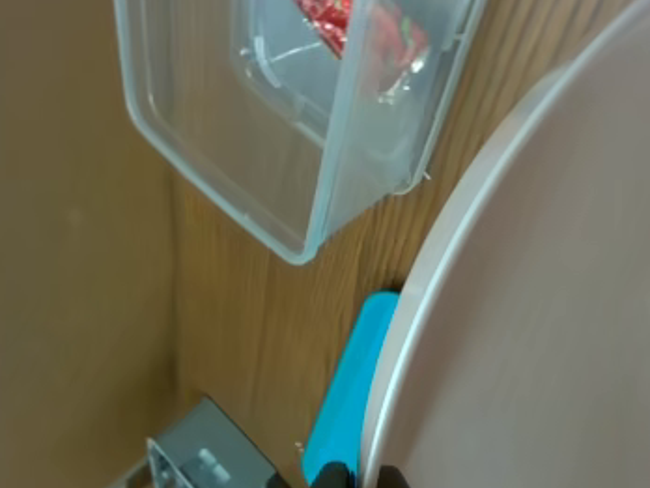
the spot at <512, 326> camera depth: 0.103 m
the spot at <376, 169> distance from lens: 0.376 m
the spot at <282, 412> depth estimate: 0.754 m
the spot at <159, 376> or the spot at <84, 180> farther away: the spot at <159, 376>
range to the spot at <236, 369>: 0.798 m
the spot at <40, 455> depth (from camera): 0.832 m
